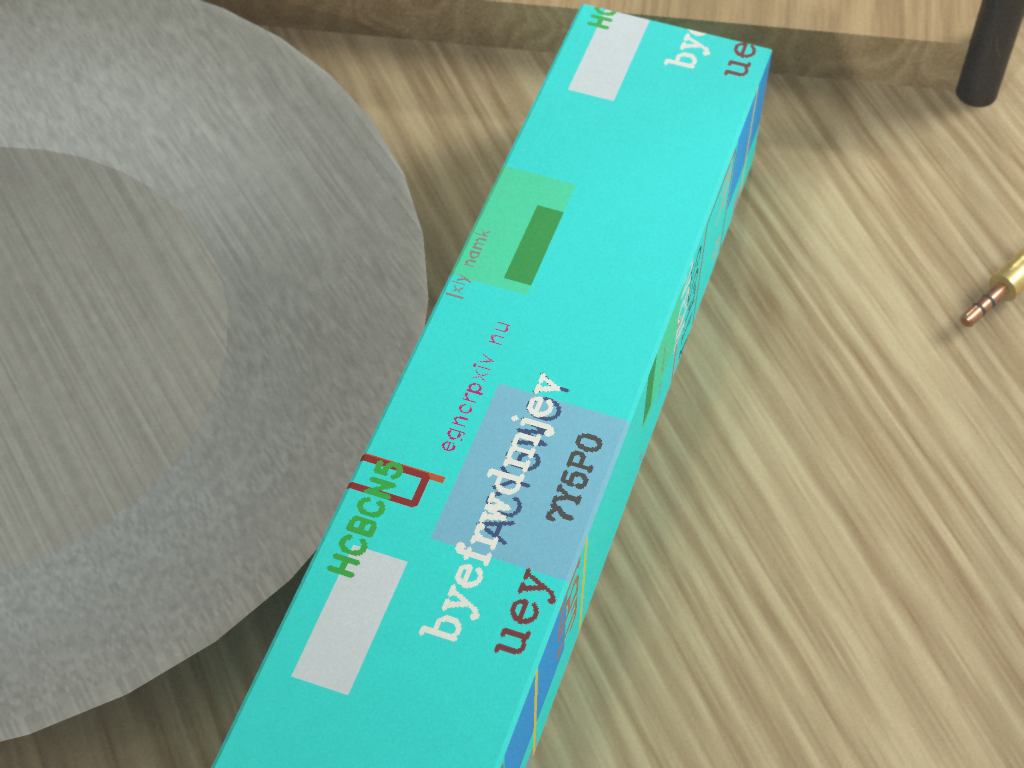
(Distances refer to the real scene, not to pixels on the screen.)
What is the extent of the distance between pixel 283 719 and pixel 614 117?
153mm

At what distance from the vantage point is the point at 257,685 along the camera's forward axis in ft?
0.94

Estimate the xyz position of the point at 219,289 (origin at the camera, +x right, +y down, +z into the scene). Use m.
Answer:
(-0.066, -0.021, 0.378)

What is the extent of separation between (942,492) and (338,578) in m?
0.13

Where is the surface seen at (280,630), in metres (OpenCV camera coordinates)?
(-0.040, 0.043, 0.292)

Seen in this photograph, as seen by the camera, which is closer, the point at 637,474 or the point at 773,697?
the point at 773,697

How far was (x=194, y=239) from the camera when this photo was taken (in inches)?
15.23

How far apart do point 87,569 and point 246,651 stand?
3.6cm

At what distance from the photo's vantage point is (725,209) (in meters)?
0.38

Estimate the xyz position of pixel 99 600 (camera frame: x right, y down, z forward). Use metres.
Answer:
(-0.080, 0.042, 0.324)

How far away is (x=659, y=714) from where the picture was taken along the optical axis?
323mm

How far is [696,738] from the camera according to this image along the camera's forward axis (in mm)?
320

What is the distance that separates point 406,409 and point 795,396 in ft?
0.31

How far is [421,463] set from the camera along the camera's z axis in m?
0.31

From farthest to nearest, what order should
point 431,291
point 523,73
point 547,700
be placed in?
point 523,73 > point 431,291 > point 547,700

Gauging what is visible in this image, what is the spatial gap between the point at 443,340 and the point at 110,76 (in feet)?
0.43

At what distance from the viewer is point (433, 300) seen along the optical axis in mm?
382

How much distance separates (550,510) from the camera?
0.31 m

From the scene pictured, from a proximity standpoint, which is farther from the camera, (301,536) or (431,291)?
(431,291)

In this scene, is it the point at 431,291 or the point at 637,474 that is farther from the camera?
the point at 431,291

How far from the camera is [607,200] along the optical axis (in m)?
0.35

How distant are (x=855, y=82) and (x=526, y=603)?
0.19 metres

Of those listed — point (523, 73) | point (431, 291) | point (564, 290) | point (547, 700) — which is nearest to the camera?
point (547, 700)
